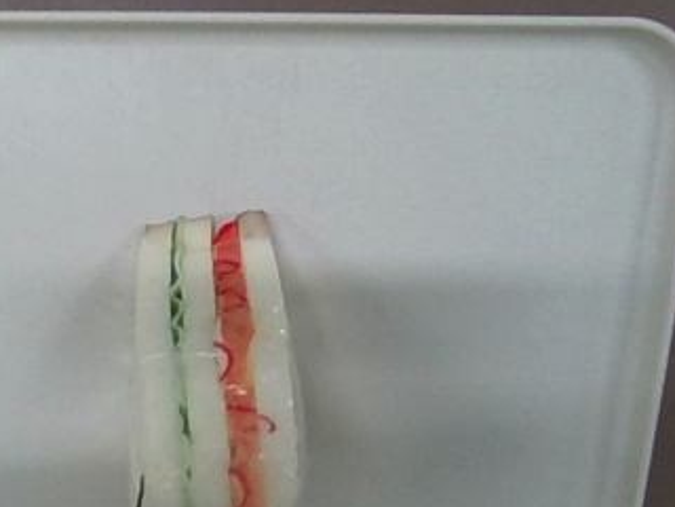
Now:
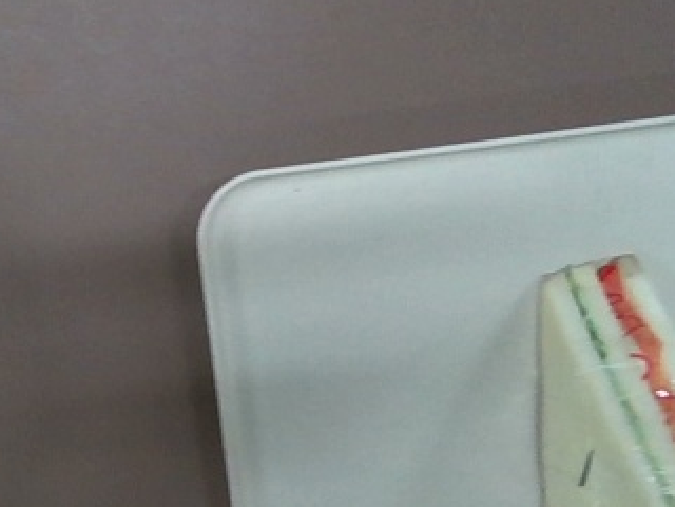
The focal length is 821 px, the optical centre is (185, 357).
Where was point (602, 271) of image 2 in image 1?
[220, 229]
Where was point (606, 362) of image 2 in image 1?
[178, 350]
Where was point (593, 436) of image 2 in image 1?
[141, 453]
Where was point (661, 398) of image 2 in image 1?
[232, 409]
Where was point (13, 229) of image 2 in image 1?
out of view
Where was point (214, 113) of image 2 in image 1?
out of view
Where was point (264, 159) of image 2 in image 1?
out of view
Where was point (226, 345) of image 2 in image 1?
out of view
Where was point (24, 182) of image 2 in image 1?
out of view
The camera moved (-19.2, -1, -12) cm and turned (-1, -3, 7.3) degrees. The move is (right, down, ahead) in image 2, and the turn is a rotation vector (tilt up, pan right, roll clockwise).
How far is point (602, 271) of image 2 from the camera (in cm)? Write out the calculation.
Same point in image 1: (220, 229)
Lens distortion: small
Corrected for the turn = (220, 229) rotated by (1, 3, -7.3) degrees = (246, 208)
Shift in x = 246 - 602 = -356 px
Pixels from centre = 246 - 185 = 61 px
Depth = (focal length * move right - pixels from centre * move ahead) / shift = (821 * (-19.2) - 61 * (-12)) / (-356) = (-15763.2 - (-732)) / (-356) = -15031.2 / (-356) = 42.2 cm
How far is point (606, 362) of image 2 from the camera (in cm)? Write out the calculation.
Same point in image 1: (178, 350)
Lens distortion: small
Corrected for the turn = (178, 350) rotated by (1, 3, -7.3) degrees = (219, 334)
Shift in x = 219 - 606 = -387 px
Pixels from centre = 219 - 185 = 34 px
Depth = (focal length * move right - pixels from centre * move ahead) / shift = (821 * (-19.2) - 34 * (-12)) / (-387) = (-15763.2 - (-408)) / (-387) = -15355.2 / (-387) = 39.7 cm
